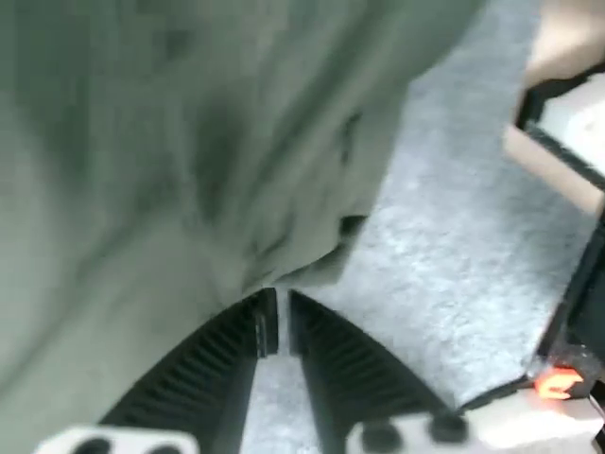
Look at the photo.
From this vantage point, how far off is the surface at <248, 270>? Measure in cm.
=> The camera is 15.9 cm from the surface at <248, 270>.
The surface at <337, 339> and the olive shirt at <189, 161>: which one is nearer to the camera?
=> The closer one is the surface at <337, 339>.
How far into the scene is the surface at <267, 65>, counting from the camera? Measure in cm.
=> I'd say 12.7 cm.
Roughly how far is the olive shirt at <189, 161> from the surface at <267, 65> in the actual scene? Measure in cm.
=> Approximately 3.9 cm.
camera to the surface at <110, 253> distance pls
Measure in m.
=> Its depth is about 0.150 m.
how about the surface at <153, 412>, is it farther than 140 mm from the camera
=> No
